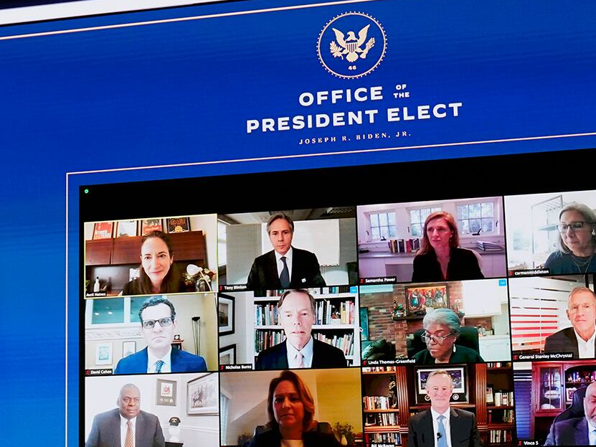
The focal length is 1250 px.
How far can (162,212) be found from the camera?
7.19 m

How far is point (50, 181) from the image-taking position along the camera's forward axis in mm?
7335

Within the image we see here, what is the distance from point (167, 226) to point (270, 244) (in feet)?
2.07

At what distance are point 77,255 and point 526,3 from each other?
113 inches

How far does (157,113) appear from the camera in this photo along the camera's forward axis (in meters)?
7.37

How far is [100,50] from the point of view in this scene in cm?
749

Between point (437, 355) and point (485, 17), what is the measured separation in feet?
6.32

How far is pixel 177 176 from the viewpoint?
23.8 feet

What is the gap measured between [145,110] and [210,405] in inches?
70.6

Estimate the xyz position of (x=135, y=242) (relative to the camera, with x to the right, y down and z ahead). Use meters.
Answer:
(-0.93, 0.11, 7.15)

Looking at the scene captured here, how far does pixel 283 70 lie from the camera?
287 inches

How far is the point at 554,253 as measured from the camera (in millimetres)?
6728

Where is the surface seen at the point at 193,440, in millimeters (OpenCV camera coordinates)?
(-576, 1195, 6861)

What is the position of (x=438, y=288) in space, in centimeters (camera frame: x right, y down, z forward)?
(74, 34, 676)

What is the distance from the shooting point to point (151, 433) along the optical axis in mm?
6891

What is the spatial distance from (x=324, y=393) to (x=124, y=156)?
1836mm

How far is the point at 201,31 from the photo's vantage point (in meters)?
7.43

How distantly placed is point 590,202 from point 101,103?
9.28 feet
